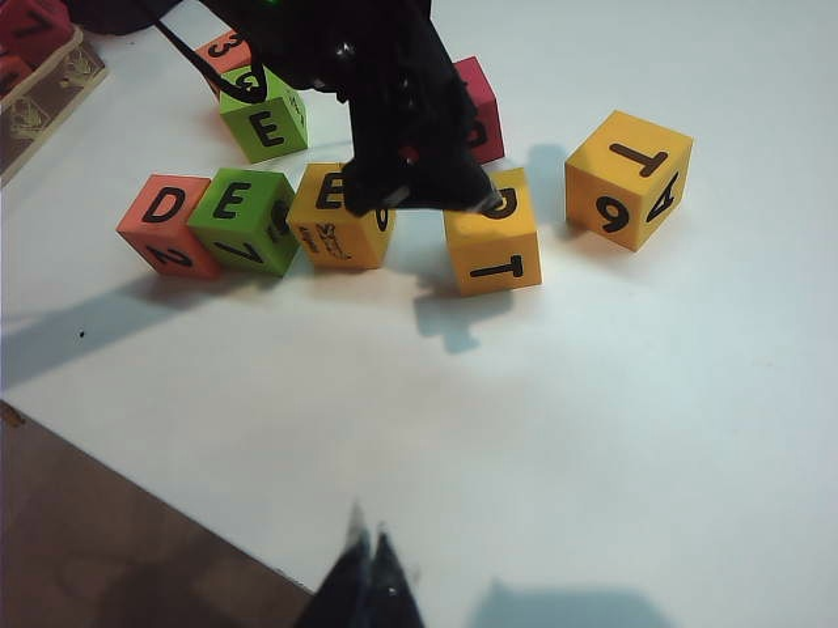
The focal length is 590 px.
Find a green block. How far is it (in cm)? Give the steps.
Position in the image: (237, 221)
Edges: (237, 269), (251, 170)
Apparent span = √((251 - 237)² + (269 - 170)²) = 100 px
Real span ≈ 6.8 cm
Depth = focal length · real span / apparent span = 590 · 6.8 / 100 = 40.1 cm
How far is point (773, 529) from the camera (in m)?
0.268
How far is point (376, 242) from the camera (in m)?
0.381
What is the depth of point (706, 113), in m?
0.406
